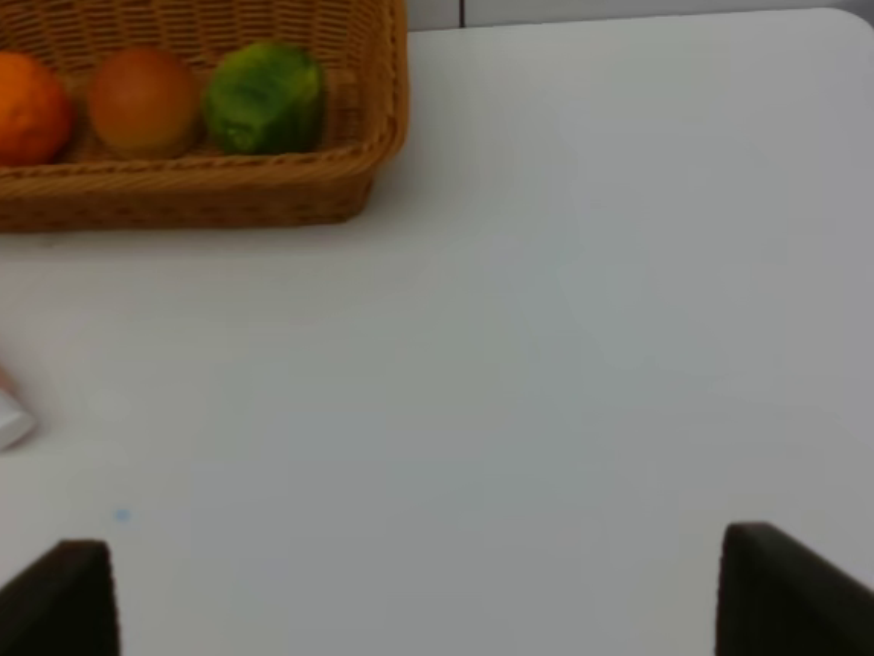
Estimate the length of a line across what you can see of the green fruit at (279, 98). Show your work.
Actual span ≈ 6.6 cm
Edge pixels: (203, 98), (324, 98)
Apparent span = 324 − 203 = 121 px
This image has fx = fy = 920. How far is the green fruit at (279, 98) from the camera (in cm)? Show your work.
Distance = focal length × actual span / apparent span = 920 × 6.6 / 121 = 50.2 cm
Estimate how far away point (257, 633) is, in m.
0.374
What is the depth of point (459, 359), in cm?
45.4
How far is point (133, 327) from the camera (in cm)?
48.4
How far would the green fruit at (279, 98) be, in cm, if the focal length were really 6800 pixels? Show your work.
Distance = focal length × actual span / apparent span = 6800 × 6.6 / 121 = 370.9 cm
